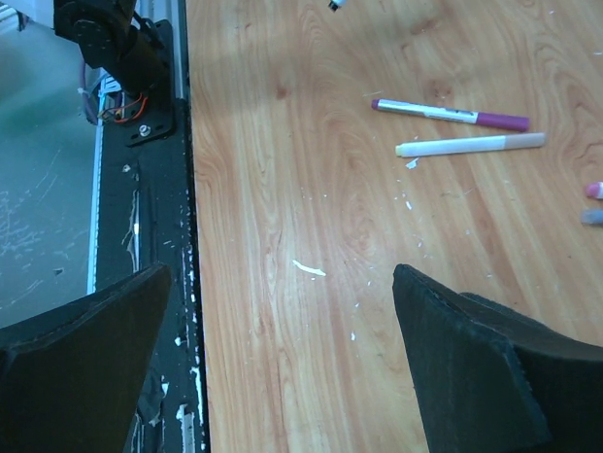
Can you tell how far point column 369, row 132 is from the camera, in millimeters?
Roughly 379 mm.
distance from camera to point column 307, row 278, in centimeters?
Roughly 34.4 cm.
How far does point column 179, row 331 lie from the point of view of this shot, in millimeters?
Roughly 362 mm.
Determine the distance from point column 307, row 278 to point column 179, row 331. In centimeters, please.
Roughly 13.5 cm.
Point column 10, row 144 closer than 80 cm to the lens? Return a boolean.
True
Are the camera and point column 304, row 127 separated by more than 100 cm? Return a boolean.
False
